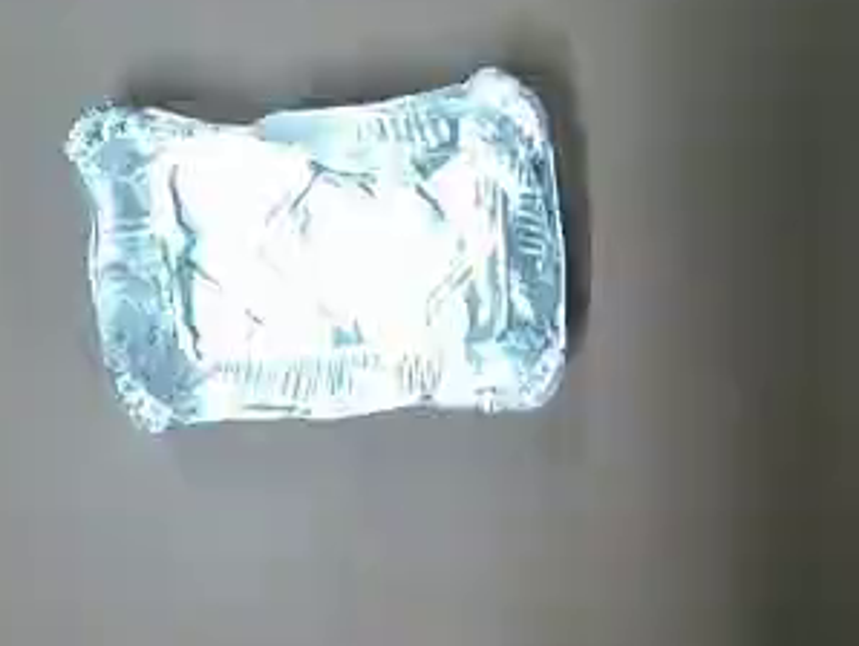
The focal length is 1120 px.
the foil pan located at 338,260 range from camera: 22 in
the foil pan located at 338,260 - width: 6 in
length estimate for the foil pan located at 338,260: 9 in
